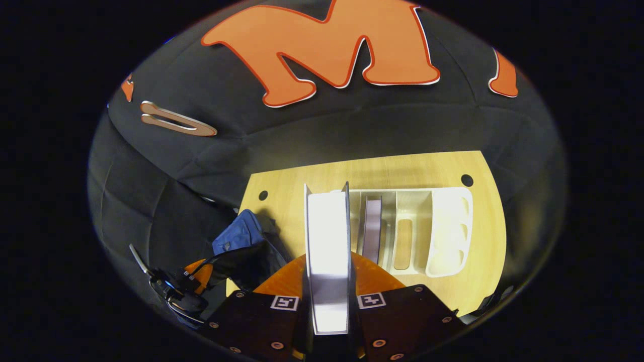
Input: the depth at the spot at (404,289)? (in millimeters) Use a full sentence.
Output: Measured from the camera, the spot at (404,289) is 61 mm away.
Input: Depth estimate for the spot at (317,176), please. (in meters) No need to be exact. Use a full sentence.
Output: The spot at (317,176) appears at a camera distance of 0.67 m.
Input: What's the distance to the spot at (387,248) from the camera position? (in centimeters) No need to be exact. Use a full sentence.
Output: The spot at (387,248) is at a depth of 43 cm.
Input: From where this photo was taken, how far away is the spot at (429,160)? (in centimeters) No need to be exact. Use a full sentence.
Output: From where the picture was taken, the spot at (429,160) is about 52 cm away.
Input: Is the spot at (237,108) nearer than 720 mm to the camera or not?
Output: yes
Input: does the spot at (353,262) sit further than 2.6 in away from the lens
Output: yes
